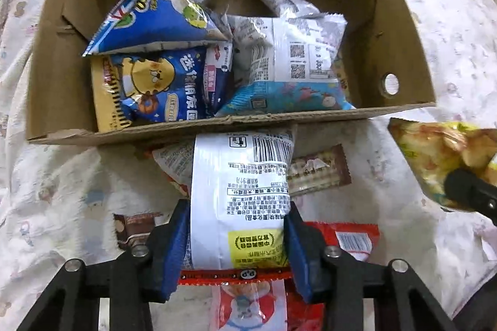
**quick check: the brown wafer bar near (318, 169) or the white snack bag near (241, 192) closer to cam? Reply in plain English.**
Out of the brown wafer bar near (318, 169) and the white snack bag near (241, 192), closest to the camera is the white snack bag.

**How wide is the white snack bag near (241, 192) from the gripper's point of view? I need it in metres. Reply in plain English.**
The true width of the white snack bag near (241, 192) is 0.045 metres.

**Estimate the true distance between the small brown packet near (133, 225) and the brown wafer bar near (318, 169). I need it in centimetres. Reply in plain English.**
The real-world distance between the small brown packet near (133, 225) and the brown wafer bar near (318, 169) is approximately 15.4 centimetres.

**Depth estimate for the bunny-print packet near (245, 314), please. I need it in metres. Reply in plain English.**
Seen from the camera, the bunny-print packet near (245, 314) lies at a depth of 0.136 metres.

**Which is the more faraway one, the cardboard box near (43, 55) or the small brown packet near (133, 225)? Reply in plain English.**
For the cardboard box near (43, 55) versus the small brown packet near (133, 225), the deeper object is the small brown packet.

